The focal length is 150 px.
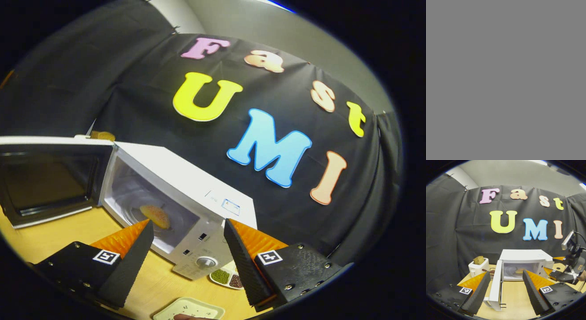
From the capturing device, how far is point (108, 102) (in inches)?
26.19

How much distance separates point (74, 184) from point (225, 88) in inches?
29.40

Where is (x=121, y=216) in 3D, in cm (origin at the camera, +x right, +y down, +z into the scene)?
(-24.1, 17.6, 29.6)

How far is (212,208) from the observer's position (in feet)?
0.806

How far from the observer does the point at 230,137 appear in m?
0.641

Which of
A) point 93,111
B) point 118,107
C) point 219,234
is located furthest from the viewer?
point 118,107

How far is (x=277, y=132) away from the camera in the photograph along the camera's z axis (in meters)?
0.614

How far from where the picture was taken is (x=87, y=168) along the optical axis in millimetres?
246

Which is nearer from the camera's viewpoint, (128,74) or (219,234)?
(219,234)

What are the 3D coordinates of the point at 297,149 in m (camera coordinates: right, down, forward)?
(0.408, -0.060, 0.597)

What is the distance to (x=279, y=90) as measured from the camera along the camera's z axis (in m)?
0.614

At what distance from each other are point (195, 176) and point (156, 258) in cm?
28.8

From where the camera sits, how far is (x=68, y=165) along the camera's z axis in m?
0.183

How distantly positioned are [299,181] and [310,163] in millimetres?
117

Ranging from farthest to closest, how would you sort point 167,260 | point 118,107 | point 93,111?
point 118,107 > point 93,111 > point 167,260

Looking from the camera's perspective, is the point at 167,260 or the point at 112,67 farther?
the point at 112,67

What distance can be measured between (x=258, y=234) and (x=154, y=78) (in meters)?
0.948

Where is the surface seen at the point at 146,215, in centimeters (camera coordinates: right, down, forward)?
(-18.3, 17.9, 34.6)

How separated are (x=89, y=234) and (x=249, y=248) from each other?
0.375 m

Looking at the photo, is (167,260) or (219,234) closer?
(219,234)

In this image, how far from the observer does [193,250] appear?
9.19 inches

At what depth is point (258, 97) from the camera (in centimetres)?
62.8

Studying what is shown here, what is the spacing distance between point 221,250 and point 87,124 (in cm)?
91.5
